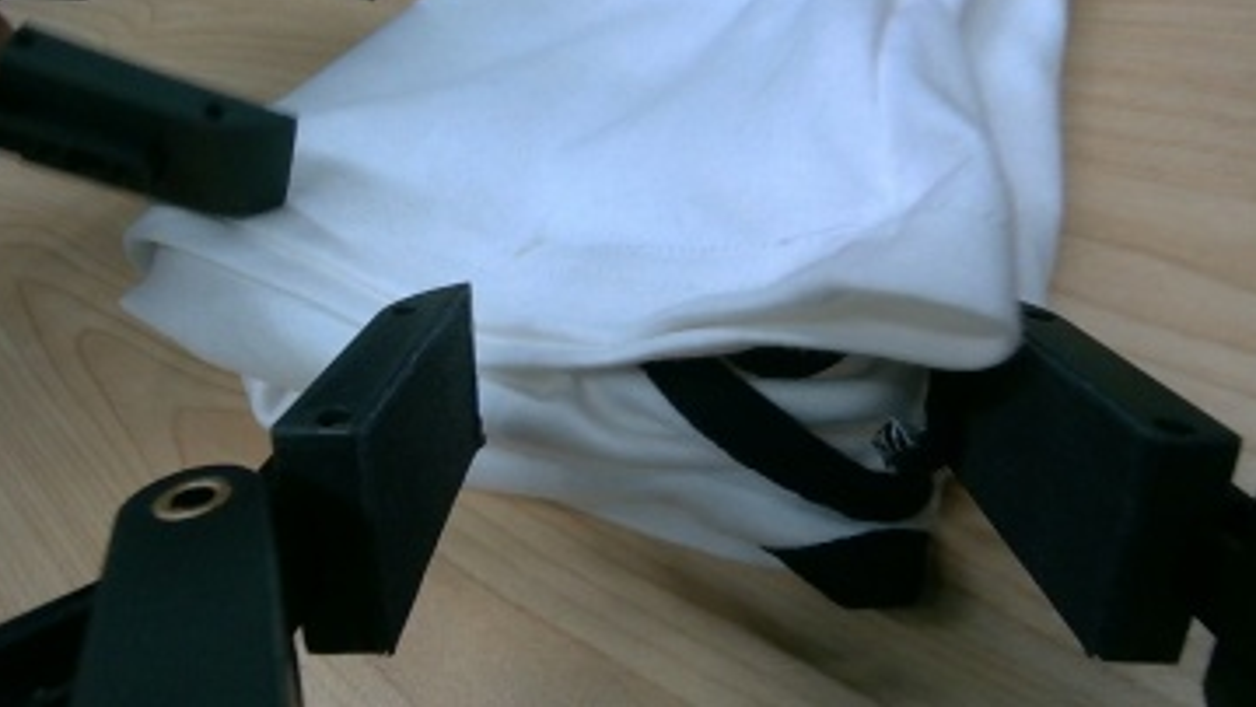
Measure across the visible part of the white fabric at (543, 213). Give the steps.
Physical span ≈ 15.0 cm
Opposite edges: (152, 213), (1058, 213)
Apparent span = 1058 - 152 = 906 px
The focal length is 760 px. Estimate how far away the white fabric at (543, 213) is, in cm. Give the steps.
Distance from the camera = focal length × physical span / apparent span = 760 × 15.0 / 906 = 12.6 cm
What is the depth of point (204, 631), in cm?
5.0
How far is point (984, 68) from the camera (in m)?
0.133
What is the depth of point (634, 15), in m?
0.170
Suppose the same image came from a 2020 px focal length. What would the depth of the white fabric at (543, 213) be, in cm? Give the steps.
Distance from the camera = focal length × physical span / apparent span = 2020 × 15.0 / 906 = 33.4 cm
